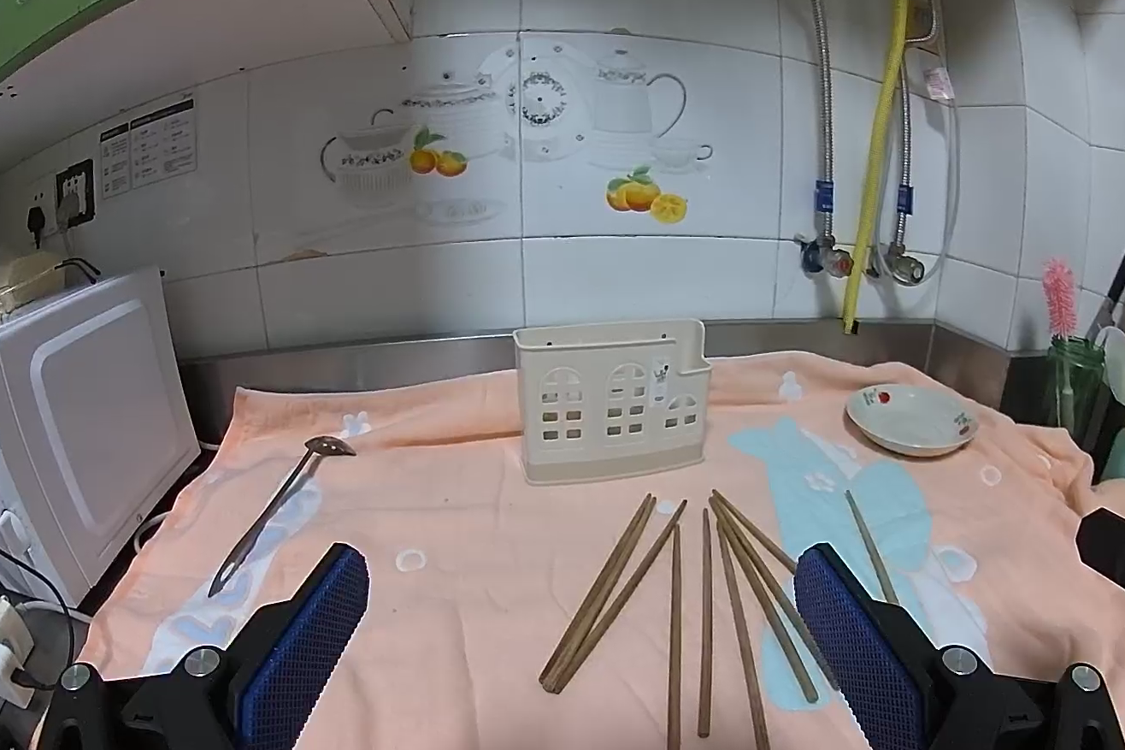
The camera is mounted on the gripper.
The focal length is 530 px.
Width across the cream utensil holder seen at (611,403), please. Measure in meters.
0.188 m
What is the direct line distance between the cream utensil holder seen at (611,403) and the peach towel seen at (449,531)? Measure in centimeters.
19.0 cm
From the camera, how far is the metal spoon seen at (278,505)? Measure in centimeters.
43.9 cm
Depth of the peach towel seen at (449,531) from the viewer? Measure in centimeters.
43.6 cm
